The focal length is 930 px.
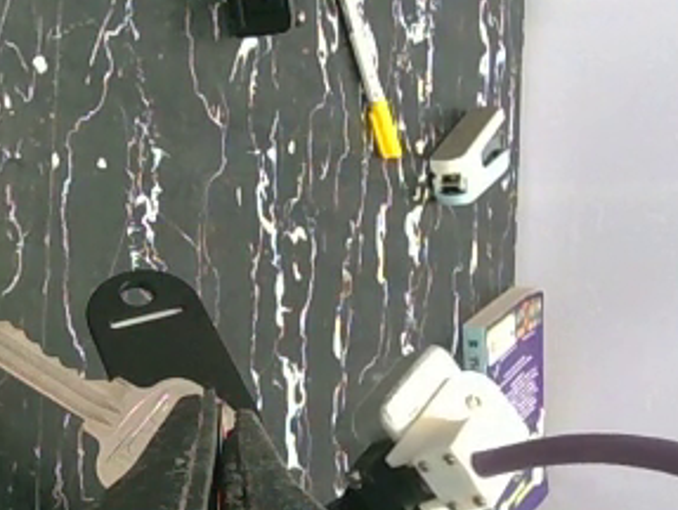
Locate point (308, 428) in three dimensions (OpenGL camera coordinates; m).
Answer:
(-0.018, -0.100, -0.530)

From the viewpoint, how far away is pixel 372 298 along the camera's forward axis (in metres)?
0.601

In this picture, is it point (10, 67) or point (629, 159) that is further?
point (629, 159)

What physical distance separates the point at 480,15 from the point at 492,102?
0.073 metres

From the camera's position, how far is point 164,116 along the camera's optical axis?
410mm

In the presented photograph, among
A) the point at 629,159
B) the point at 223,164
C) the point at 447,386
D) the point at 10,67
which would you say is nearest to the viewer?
the point at 447,386

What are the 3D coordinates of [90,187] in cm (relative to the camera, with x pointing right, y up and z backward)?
(-10.0, 2.7, -36.8)

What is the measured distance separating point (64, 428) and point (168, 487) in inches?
10.66

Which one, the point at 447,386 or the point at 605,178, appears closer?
the point at 447,386

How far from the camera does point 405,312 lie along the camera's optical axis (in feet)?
2.129

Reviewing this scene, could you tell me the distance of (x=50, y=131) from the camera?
347 mm

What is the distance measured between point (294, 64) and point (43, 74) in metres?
0.194

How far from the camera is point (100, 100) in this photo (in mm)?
373

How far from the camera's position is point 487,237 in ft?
2.632

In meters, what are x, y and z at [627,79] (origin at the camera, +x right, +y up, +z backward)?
(0.255, 0.157, -0.876)

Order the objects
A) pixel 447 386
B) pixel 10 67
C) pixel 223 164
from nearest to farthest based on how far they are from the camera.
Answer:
1. pixel 447 386
2. pixel 10 67
3. pixel 223 164

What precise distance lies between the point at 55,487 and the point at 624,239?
643 millimetres

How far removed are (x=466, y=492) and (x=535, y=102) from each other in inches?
28.09

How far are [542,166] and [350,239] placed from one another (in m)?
0.381

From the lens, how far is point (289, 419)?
1.675 ft

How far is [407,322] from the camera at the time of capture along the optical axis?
65.3cm

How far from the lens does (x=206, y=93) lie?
439 millimetres

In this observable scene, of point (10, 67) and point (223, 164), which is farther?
point (223, 164)
